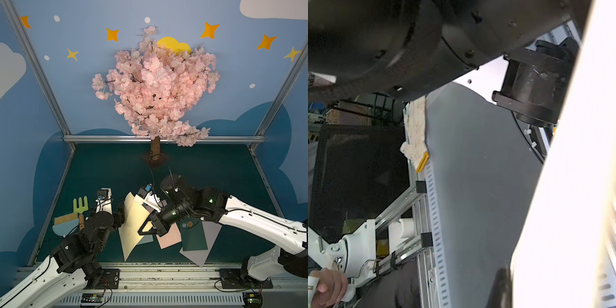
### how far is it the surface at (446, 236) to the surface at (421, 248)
7.9 cm

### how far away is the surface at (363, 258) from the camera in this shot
91.9 cm

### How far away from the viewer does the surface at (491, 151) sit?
55.9 cm

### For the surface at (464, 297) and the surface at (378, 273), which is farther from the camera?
the surface at (378, 273)

